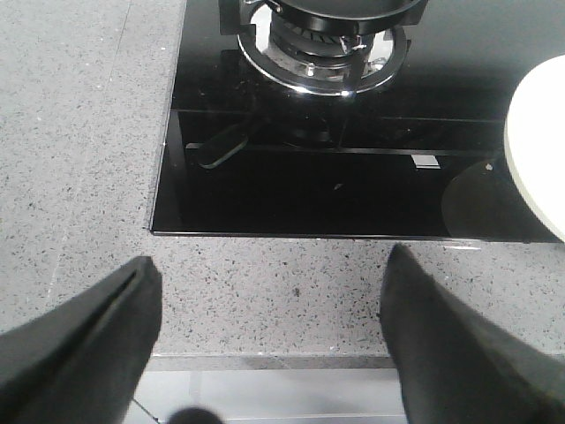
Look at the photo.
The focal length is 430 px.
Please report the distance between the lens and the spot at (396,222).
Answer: Maybe 34.4 cm.
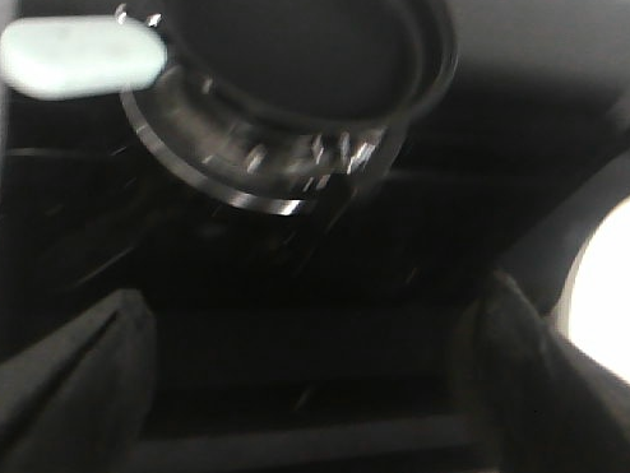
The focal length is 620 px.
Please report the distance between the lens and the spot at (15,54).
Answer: Maybe 22.0 cm.
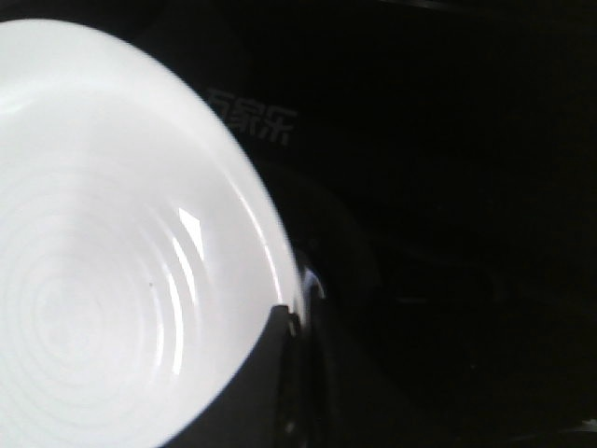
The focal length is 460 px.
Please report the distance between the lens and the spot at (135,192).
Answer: Maybe 14.0 cm.
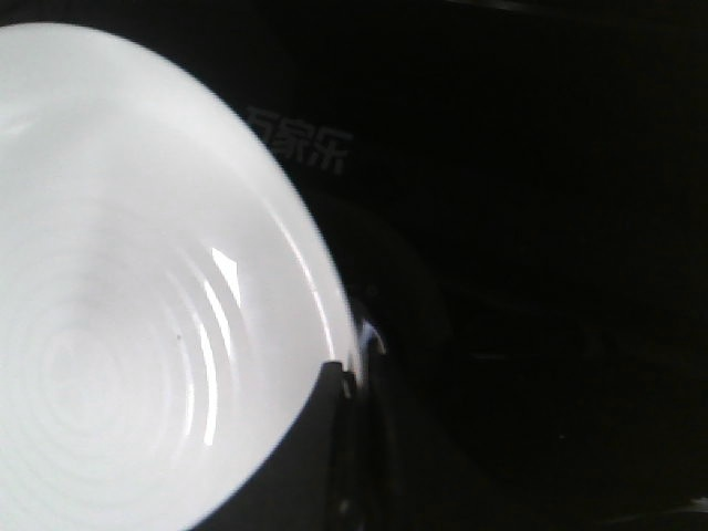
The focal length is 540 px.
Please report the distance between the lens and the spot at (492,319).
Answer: Maybe 16.5 cm.
